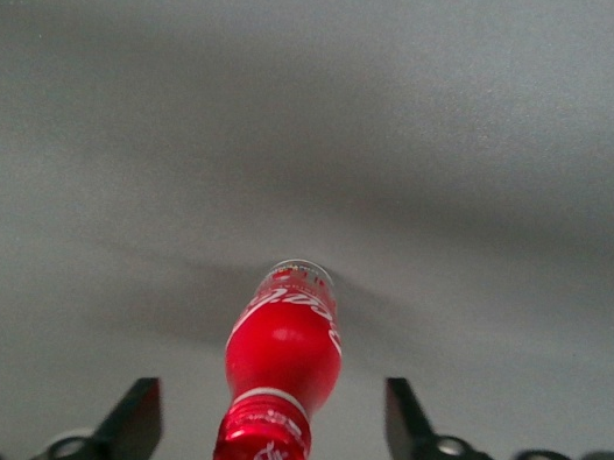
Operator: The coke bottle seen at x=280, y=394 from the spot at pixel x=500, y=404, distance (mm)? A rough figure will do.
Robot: 227 mm
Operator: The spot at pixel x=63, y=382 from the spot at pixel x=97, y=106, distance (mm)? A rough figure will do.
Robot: 194 mm
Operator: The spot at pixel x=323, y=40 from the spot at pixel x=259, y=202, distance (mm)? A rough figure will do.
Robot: 111 mm
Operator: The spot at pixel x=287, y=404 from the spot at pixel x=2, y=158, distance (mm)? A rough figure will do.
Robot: 273 mm
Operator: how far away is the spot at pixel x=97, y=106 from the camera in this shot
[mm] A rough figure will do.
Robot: 292 mm
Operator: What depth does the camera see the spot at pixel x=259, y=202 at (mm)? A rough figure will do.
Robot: 297 mm
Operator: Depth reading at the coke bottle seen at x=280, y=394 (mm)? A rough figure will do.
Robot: 144 mm
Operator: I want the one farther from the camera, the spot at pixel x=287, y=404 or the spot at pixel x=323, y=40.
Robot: the spot at pixel x=323, y=40
